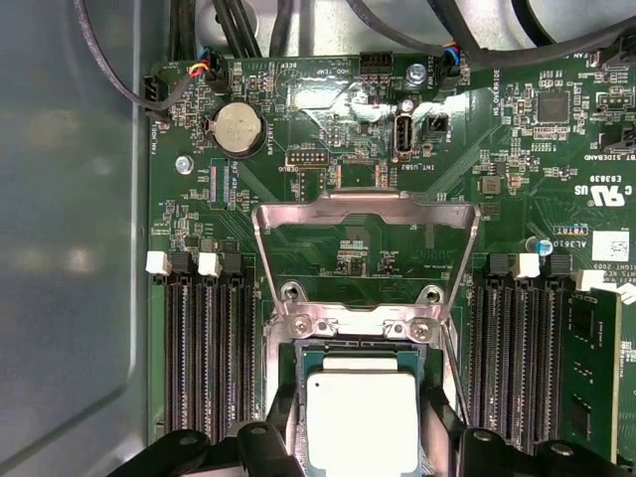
If I'm looking through this camera, how far away is the coin battery at (239, 130) in mm? Just the number.
157

Next: the surface at (450, 457) or the cpu cover at (363, 208), which is closer to the camera?
surface at (450, 457)

i need the depth for the surface at (359, 35)
In mm, please. Just the number.
171

For the log: distance between the cpu cover at (363, 208) and the coin battery at (239, 130) in mm? Just the number.
58

distance camera the surface at (23, 119)
In mm, please. Just the number.
107

Distance from camera to the surface at (586, 146): does it exceed 340 mm? Write 1 for yes and 0 for no.
0

I need to know if the surface at (402, 93) is closer than 100 mm to the camera. Write 1 for yes and 0 for no.
0

